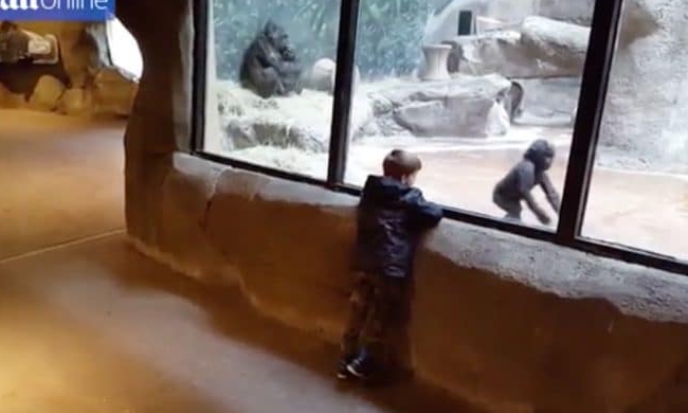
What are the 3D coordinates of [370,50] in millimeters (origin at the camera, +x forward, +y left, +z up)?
(2850, -117, 673)

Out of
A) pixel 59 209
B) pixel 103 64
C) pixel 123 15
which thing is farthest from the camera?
pixel 103 64

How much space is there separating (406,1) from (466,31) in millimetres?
289

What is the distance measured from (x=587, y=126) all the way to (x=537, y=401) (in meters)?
0.88

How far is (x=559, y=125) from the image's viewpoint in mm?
2264

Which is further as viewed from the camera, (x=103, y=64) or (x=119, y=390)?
(x=103, y=64)

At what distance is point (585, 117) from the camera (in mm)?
2092

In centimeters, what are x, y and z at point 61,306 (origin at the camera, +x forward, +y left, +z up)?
(302, 129, -46)

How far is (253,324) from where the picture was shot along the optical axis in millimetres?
2895

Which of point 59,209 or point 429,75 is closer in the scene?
point 429,75

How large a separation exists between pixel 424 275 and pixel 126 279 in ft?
5.71

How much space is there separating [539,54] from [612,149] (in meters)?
0.43

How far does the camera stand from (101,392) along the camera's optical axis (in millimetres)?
2298

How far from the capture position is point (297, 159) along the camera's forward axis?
3.09 m

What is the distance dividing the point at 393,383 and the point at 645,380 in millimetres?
910

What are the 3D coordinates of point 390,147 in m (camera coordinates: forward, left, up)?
(2.82, -0.20, 0.25)

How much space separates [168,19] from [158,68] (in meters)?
0.26

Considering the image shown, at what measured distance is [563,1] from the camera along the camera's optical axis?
2.41m

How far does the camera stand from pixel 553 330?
200 cm

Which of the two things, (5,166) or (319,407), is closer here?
(319,407)

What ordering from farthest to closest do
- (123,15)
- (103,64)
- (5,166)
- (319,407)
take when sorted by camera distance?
(103,64) > (5,166) > (123,15) > (319,407)

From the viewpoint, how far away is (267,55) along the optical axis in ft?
11.0

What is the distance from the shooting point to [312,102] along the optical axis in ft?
9.97
